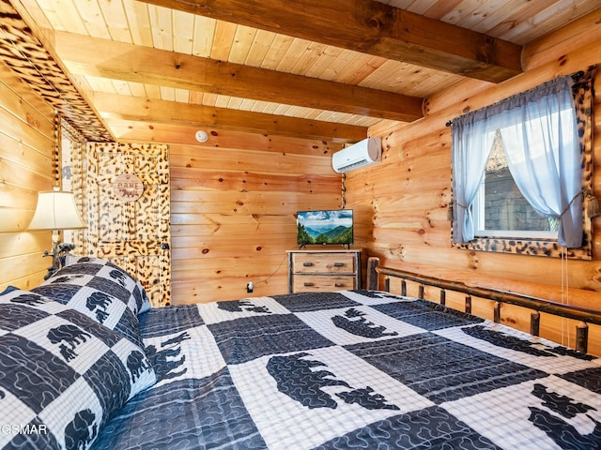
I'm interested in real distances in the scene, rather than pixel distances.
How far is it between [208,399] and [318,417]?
0.31 m

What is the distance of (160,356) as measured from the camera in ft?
3.76

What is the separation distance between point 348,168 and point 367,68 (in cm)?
144

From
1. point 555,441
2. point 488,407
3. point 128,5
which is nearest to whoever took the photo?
point 555,441

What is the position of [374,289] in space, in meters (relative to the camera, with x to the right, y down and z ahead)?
(0.68, 0.59, 2.89)

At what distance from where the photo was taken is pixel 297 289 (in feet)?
11.6

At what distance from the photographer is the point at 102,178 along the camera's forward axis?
3184 mm

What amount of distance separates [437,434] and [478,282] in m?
2.04

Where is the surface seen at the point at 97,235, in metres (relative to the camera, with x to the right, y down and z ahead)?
(-2.04, 0.11, 3.17)

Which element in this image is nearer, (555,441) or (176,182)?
(555,441)

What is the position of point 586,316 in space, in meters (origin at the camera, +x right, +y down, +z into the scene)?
(1.13, 0.36, 1.24)

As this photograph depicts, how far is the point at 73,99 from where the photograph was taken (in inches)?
86.7

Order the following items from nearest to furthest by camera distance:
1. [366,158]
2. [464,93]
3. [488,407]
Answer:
[488,407] → [464,93] → [366,158]

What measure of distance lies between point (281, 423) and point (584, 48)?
249cm

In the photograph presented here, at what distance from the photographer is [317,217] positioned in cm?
365

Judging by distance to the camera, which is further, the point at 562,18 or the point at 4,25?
the point at 562,18

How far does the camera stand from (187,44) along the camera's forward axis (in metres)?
2.07

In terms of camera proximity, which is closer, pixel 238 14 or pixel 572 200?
pixel 238 14

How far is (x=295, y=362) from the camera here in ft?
3.60

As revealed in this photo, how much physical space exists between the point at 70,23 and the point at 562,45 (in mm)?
2930

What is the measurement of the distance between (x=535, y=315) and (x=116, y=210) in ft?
11.5

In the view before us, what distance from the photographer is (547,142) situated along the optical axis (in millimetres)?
1933

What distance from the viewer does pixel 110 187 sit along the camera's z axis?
10.5 feet
